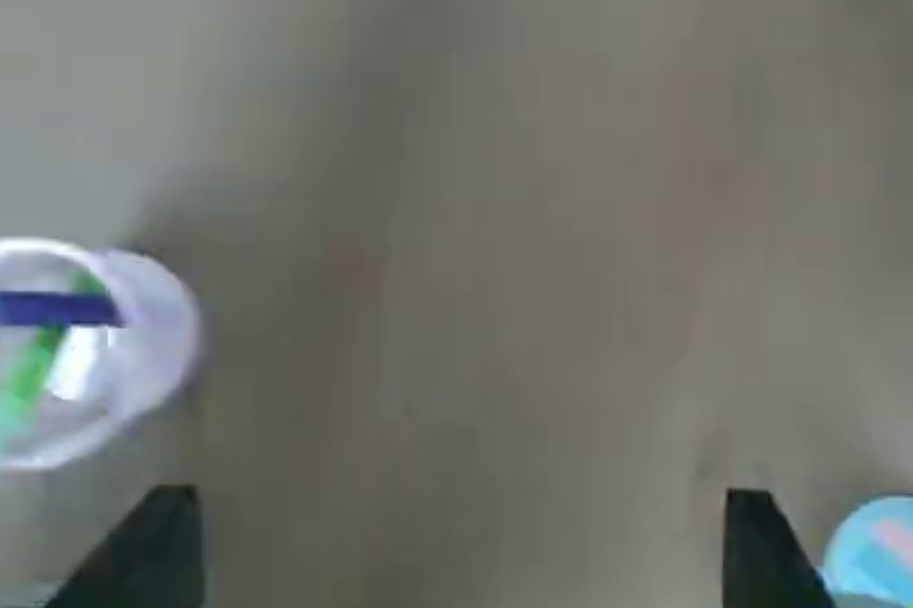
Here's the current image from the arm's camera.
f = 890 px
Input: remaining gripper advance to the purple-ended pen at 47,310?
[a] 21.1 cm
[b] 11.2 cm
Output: [a]
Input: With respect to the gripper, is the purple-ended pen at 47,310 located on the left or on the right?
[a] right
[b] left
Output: [b]
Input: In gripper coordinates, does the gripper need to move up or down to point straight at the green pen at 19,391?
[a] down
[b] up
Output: [a]
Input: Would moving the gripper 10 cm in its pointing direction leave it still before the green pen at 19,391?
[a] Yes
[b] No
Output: [a]
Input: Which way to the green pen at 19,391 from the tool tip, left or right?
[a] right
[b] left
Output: [b]
